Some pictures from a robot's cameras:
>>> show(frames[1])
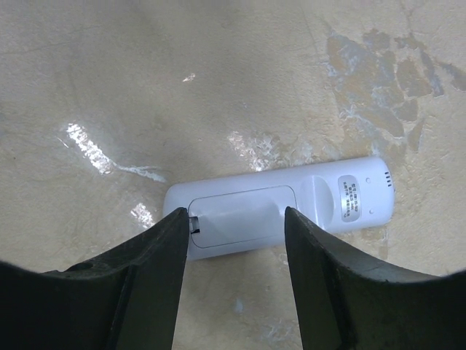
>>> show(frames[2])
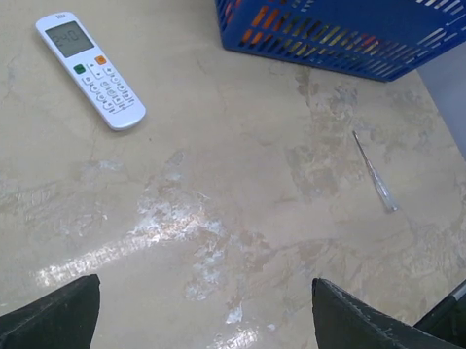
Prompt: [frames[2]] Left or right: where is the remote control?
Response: left

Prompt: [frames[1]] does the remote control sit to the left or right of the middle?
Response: right

